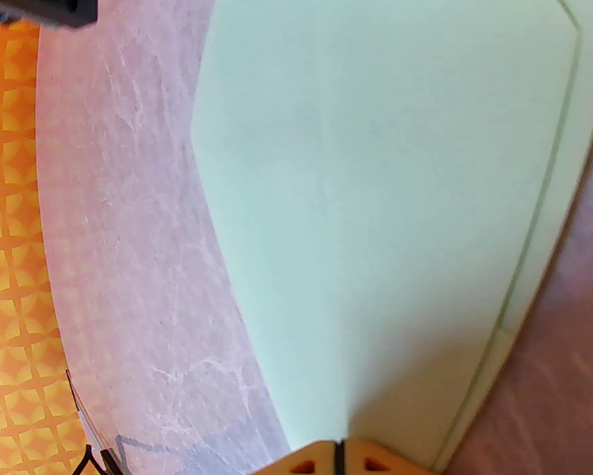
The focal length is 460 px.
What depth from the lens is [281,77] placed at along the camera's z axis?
8.8 cm

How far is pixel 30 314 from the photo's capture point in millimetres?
584

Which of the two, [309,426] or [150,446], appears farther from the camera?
[150,446]

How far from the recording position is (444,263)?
6.5cm

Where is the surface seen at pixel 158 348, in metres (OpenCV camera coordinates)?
(-0.057, 0.046, 0.177)

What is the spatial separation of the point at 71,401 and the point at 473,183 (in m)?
0.76

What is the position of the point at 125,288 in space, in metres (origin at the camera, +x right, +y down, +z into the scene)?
(-0.082, 0.024, 0.203)

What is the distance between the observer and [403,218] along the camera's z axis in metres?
0.07

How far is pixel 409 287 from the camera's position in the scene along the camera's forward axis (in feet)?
0.23

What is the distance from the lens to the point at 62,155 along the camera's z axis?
0.30 m

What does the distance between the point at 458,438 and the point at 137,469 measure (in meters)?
0.32

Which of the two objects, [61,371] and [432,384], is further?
[61,371]

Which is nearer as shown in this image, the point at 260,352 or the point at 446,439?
the point at 446,439

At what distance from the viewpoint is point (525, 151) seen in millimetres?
52

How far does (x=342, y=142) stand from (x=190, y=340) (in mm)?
97

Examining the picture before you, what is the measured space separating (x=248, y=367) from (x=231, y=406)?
0.078 feet

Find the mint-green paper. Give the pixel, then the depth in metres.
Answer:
(405, 119), 0.066 metres

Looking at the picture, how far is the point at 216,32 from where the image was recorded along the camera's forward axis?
10.5 centimetres
